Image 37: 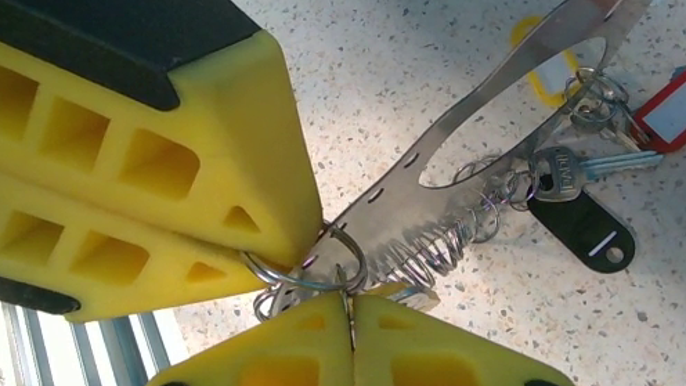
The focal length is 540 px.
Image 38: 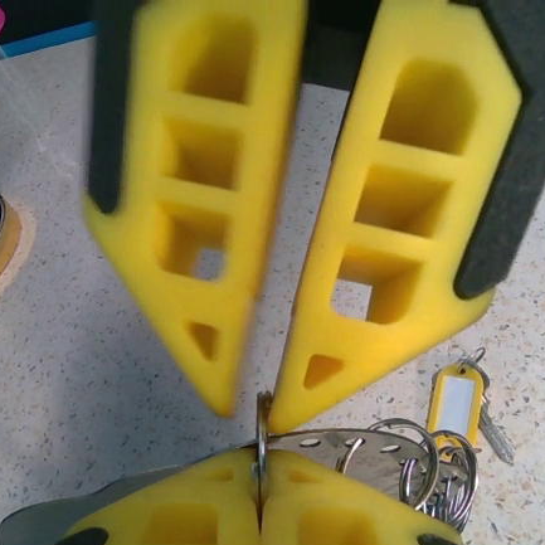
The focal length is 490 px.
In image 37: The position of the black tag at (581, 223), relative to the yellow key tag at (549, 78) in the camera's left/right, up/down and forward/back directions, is 0 cm right, 6 cm down and 3 cm back.
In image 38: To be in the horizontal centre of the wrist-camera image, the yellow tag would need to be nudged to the left.
